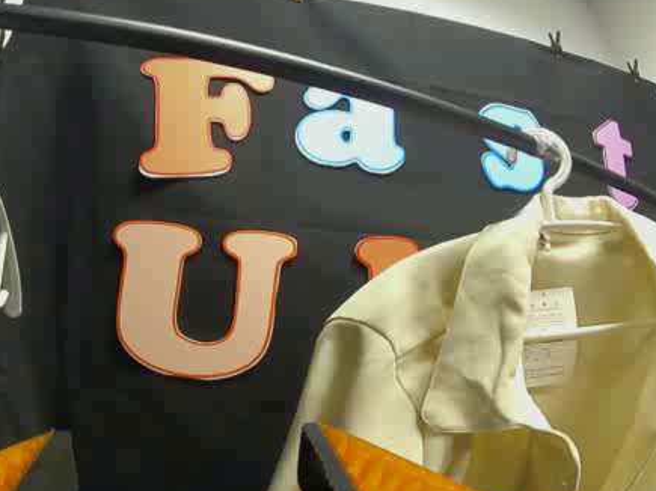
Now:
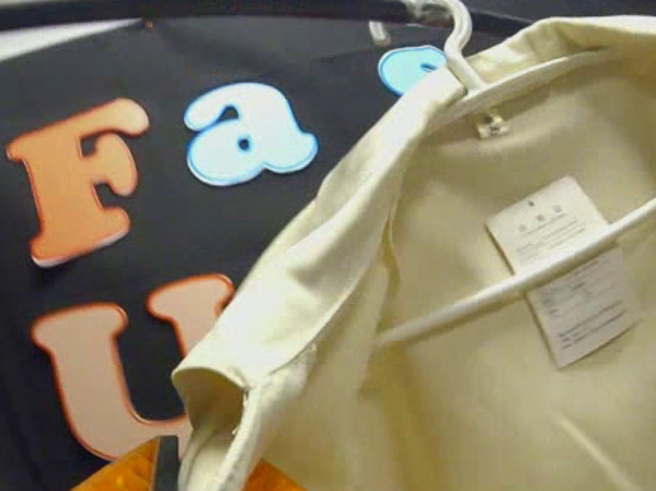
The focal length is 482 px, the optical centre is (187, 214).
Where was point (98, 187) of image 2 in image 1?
[213, 125]
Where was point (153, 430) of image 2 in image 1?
[190, 348]
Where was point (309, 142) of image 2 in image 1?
[399, 154]
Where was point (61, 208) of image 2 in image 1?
[176, 132]
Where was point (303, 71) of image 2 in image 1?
[420, 89]
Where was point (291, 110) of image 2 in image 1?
[394, 123]
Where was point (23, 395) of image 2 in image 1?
[80, 284]
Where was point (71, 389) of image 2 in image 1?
[130, 291]
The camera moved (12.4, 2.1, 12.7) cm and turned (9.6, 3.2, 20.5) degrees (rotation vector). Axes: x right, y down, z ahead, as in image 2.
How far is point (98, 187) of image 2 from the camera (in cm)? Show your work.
Match in image 1: (213, 125)
Lens distortion: too large to triangulate
Depth by eye ≈ 91.7 cm
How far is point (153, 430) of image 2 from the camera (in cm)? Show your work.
Match in image 1: (190, 348)
Lens distortion: too large to triangulate
Depth by eye ≈ 74.7 cm
